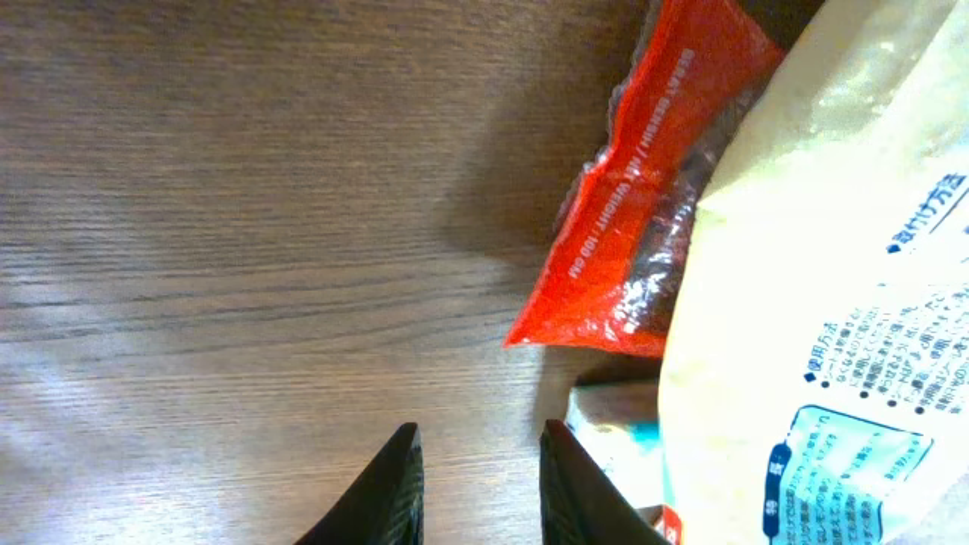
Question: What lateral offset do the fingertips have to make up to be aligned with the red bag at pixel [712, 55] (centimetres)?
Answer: right by 5.5

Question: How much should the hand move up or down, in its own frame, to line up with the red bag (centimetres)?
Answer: up by 6.8

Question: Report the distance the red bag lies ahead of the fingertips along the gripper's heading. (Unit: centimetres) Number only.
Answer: 5.8

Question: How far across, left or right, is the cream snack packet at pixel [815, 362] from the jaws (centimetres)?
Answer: right by 9.1

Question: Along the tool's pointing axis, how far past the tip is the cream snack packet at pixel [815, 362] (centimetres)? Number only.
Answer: 3.9

